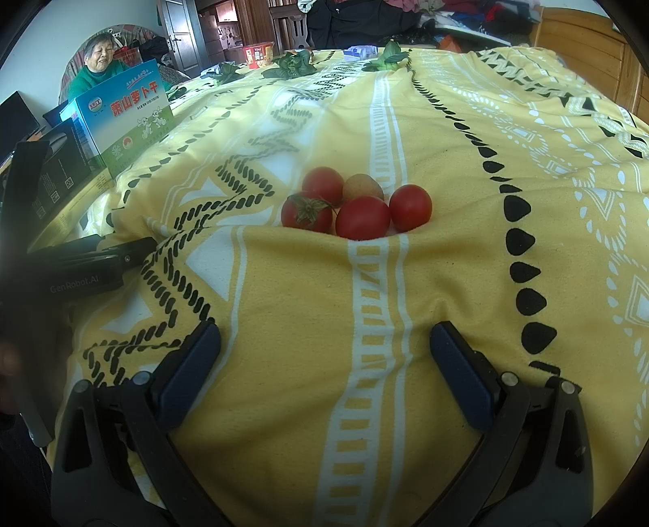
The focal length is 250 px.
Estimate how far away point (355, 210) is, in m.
0.120
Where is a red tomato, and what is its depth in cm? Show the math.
Pixel: (364, 218)
Edges: (336, 218), (390, 218)
Span in pixels = 390 − 336 = 54 px
Physical span ≈ 2.6 cm
Depth = focal length × physical span / span in pixels = 250 × 2.6 / 54 = 12.0 cm
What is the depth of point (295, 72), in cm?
49.0
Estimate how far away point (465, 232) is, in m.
0.110
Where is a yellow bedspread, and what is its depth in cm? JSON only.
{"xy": [325, 414], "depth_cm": 7.0}
